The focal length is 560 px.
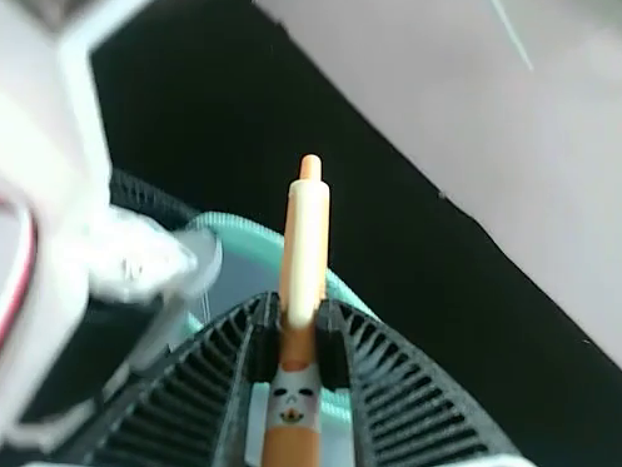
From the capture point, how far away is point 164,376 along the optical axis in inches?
4.01

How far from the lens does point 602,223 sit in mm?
408

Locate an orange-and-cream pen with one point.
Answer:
[305,229]

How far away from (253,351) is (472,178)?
411 millimetres

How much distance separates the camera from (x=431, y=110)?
0.504 metres

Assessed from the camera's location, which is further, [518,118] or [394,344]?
[518,118]

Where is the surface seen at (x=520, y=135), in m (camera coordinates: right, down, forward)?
(0.165, -0.077, 0.437)

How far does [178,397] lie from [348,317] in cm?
4.5

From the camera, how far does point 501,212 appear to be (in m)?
0.479

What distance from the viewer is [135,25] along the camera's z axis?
0.603 metres

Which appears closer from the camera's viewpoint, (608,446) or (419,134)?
(608,446)

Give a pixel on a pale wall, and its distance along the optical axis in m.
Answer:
(525, 174), 0.446 m

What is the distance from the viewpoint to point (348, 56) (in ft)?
1.863

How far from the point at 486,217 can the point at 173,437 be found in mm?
445

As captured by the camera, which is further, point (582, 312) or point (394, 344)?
point (582, 312)

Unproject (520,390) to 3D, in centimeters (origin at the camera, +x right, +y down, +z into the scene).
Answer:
(15.9, 11.9, 42.5)

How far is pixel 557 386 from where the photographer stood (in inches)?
17.02

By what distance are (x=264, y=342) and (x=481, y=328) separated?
361 millimetres

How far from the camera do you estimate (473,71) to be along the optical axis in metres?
0.450
